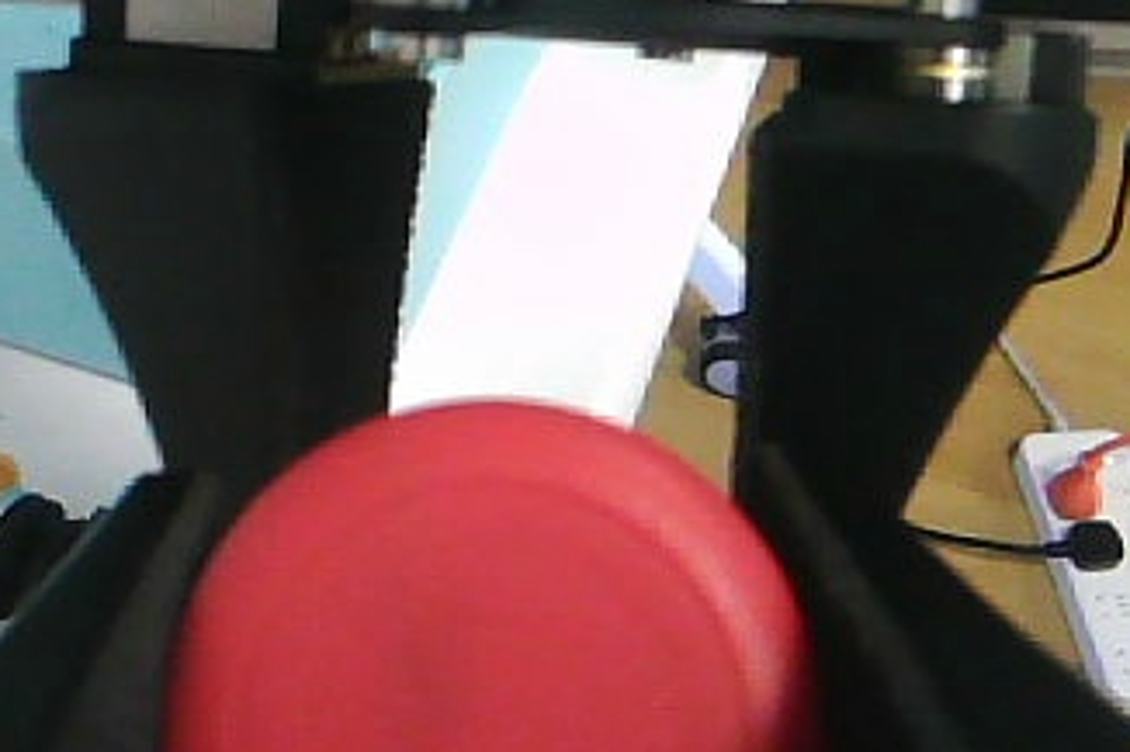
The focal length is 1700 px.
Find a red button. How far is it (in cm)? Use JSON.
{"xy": [493, 732], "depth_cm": 8.8}
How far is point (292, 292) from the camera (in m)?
0.14
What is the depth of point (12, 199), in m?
0.41
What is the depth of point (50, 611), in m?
0.09
